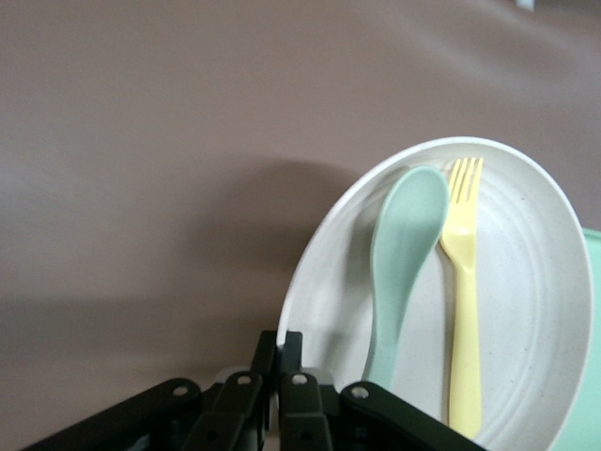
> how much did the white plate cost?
can't tell from the photo
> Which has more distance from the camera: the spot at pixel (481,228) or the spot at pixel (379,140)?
That's the spot at pixel (379,140).
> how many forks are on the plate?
just one
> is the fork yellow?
yes, the fork is a pale yellow.
